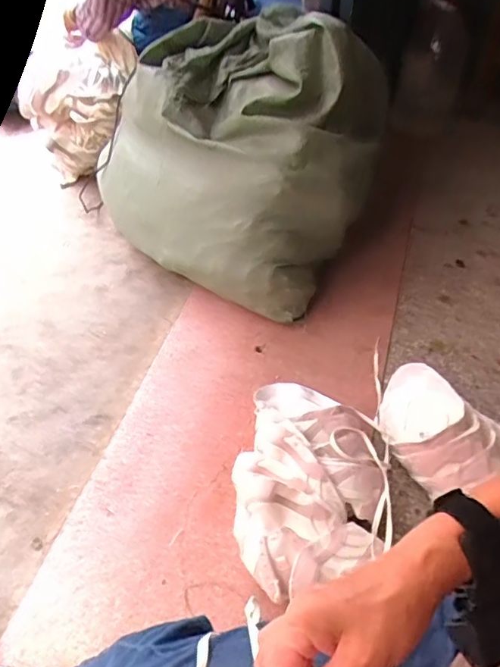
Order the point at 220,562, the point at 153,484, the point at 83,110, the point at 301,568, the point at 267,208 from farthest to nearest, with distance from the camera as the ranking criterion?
the point at 83,110, the point at 267,208, the point at 153,484, the point at 220,562, the point at 301,568

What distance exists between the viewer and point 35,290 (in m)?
1.463

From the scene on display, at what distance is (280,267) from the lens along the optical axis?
3.832 feet

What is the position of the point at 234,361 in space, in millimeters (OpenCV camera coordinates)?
(-36, 66, 1194)

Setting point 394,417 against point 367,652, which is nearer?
point 367,652

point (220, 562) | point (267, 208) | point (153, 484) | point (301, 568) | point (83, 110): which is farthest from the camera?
point (83, 110)

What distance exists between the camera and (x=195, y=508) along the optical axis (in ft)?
3.155

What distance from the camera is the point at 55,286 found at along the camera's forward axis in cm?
145.6

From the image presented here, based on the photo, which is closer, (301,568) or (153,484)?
(301,568)

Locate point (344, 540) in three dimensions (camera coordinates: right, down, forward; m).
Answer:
(0.143, 0.314, 0.788)

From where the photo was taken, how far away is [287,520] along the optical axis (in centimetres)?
79.9

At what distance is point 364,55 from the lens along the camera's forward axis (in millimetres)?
1110

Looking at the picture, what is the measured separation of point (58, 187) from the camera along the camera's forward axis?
1.811 meters

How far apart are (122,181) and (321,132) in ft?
1.694

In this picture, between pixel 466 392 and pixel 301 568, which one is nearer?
pixel 301 568

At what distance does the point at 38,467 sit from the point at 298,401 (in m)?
0.549

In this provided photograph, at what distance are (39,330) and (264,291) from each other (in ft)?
1.961

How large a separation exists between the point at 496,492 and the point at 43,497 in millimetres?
900

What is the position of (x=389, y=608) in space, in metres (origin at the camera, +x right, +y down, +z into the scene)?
(0.079, 0.155, 0.293)

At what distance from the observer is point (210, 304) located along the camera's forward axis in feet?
4.332

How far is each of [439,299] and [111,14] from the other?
1.187 m

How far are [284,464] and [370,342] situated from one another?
48.4 centimetres

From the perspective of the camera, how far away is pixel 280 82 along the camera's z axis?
3.654 feet
